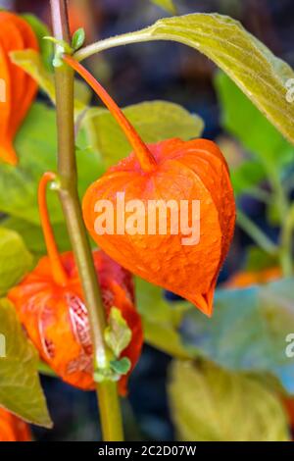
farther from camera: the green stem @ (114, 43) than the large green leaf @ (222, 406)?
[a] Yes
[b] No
b
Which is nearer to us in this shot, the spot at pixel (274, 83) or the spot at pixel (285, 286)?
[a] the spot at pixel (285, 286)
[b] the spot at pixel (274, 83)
b
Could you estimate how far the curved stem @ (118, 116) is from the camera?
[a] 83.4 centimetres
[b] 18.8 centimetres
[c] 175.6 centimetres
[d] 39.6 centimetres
d
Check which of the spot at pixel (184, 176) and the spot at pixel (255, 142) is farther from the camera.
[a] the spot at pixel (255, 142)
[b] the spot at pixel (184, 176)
a
